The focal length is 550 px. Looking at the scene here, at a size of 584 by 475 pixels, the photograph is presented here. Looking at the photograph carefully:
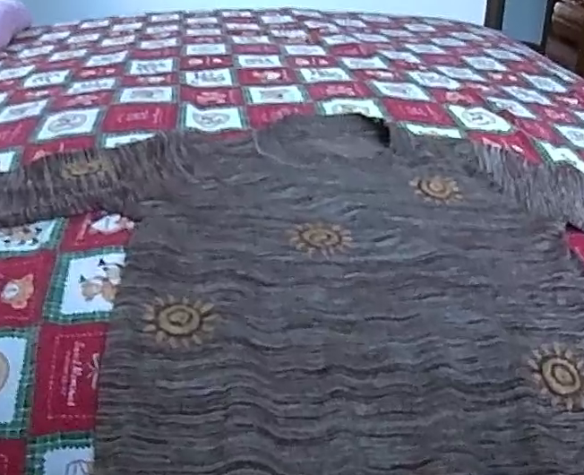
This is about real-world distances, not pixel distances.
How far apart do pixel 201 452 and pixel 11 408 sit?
0.12 m

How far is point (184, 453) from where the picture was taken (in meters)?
0.27

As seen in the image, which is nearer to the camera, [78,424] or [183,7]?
[78,424]

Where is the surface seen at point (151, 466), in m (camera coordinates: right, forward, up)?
(-0.073, 0.264, -0.120)

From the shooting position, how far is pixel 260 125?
0.69 meters

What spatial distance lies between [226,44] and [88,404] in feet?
3.02

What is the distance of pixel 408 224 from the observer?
0.48 meters

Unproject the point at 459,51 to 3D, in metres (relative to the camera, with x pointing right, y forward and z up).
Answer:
(0.388, 1.176, 0.435)

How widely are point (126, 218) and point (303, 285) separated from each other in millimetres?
181

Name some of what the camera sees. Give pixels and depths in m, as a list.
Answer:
- small brown sweater [368,338]: 0.360 m

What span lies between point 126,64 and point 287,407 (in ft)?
2.69

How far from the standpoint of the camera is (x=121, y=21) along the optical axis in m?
1.36

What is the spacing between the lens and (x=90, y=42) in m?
1.14

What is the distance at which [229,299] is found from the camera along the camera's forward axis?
382 millimetres

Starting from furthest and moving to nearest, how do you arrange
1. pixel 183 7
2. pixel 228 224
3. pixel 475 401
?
pixel 183 7
pixel 228 224
pixel 475 401

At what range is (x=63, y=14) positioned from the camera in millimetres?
2039

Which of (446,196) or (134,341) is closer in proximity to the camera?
(134,341)

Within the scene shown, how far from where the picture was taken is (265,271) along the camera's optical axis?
41.7 cm
